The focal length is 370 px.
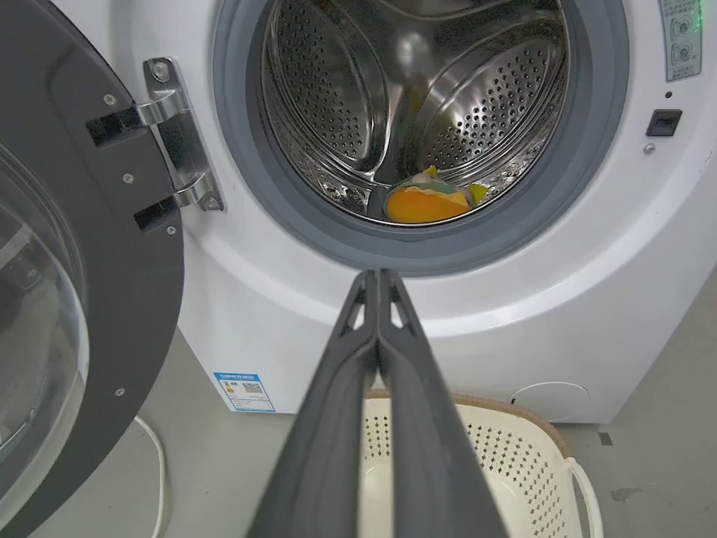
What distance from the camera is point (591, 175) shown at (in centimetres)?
31.0

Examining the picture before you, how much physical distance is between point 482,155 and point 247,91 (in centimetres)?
48.6

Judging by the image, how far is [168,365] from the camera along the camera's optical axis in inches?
29.81

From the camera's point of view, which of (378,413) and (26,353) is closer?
(26,353)

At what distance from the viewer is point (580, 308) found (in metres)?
0.381

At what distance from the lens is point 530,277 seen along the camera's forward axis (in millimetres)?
389

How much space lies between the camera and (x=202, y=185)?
0.356m

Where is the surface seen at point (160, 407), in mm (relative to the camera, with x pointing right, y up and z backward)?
(-365, -255, -692)

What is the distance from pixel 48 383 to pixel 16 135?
17.4 centimetres

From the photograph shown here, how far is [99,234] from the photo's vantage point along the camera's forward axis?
0.943 feet

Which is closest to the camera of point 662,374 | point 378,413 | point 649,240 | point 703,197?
point 703,197

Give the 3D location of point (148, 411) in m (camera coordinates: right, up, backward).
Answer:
(-0.383, -0.259, -0.685)

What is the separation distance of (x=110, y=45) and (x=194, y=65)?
6.0 centimetres

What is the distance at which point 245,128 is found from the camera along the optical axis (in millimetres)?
327

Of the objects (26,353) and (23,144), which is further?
(26,353)

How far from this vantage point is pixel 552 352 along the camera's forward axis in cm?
43.4

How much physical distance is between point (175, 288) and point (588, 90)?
402 millimetres

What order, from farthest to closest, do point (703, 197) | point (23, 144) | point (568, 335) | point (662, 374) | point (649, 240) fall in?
point (662, 374), point (568, 335), point (649, 240), point (703, 197), point (23, 144)

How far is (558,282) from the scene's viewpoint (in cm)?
38.4

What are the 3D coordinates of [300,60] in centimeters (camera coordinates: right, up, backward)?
(-9.9, 35.0, -60.5)

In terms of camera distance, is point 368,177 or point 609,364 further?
point 368,177

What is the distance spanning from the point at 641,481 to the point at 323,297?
1.749 feet

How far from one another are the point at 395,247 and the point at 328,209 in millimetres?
98
